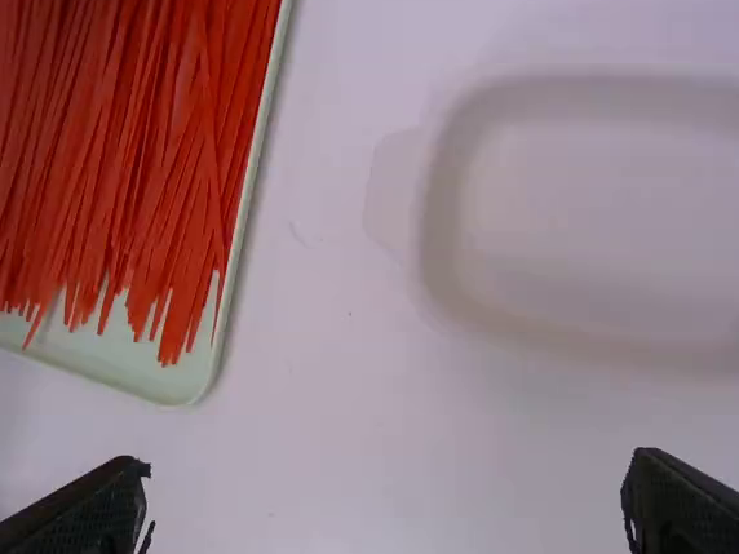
How far past the fingertips, in the pointing direction, is the white dish at 615,213? Answer in a sentence. -> Only counting the approach direction, the white dish at 615,213 is forward of the fingertip plane by 18.5 centimetres.
Which direction and how far sideways to align the fingertips with the white dish at 615,213? Answer in a sentence. -> Seen from the wrist camera, the white dish at 615,213 is offset from the fingertips by 11.9 centimetres to the right.
